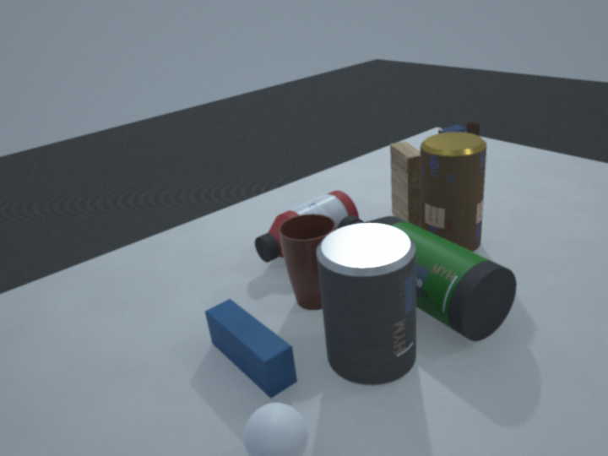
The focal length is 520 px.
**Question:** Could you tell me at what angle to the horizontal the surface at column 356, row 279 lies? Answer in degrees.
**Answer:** about 89 deg

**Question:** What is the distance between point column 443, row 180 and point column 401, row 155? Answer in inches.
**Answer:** about 4 inches

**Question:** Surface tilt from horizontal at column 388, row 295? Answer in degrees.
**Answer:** about 90 deg

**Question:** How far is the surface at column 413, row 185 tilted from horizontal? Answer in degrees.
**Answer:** about 90 deg

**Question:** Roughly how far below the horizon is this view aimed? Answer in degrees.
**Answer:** about 27 deg

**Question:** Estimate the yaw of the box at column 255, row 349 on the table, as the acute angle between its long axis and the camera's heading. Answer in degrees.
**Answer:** about 36 deg

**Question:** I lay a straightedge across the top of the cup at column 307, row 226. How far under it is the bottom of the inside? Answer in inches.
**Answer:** about 3 inches

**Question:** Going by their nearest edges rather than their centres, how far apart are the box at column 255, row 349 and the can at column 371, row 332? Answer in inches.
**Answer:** about 1 inch

